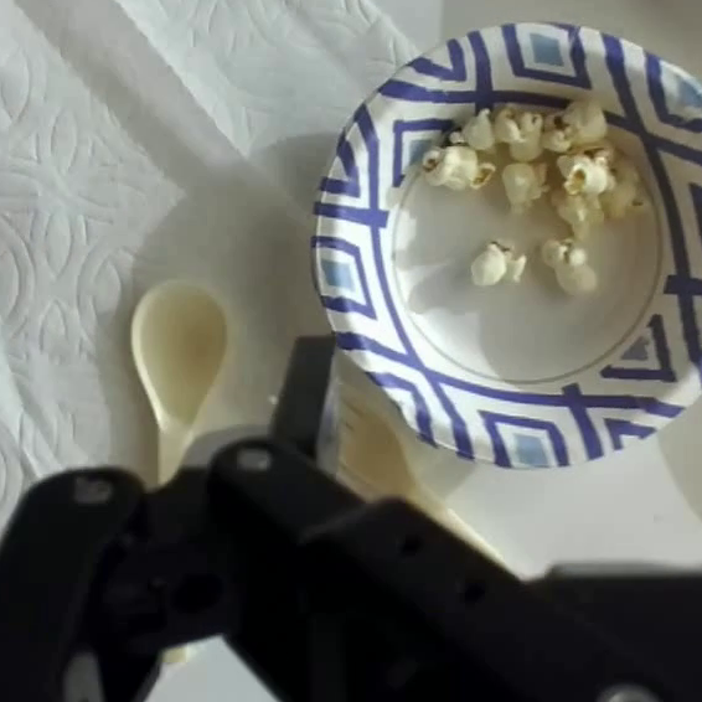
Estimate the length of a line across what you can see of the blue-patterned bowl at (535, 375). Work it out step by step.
Actual size ≈ 14.7 cm
Edge pixels: (454, 41), (620, 446)
Apparent size = √((620 - 454)² + (446 - 41)²) = 438 px
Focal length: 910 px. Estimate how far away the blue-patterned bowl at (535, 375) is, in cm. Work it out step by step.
Depth = focal length · actual size / apparent size = 910 · 14.7 / 438 = 30.5 cm
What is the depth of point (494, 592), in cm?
8.5
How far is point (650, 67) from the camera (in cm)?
30.3
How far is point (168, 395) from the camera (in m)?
0.341
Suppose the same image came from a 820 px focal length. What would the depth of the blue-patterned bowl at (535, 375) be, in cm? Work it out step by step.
Depth = focal length · actual size / apparent size = 820 · 14.7 / 438 = 27.5 cm
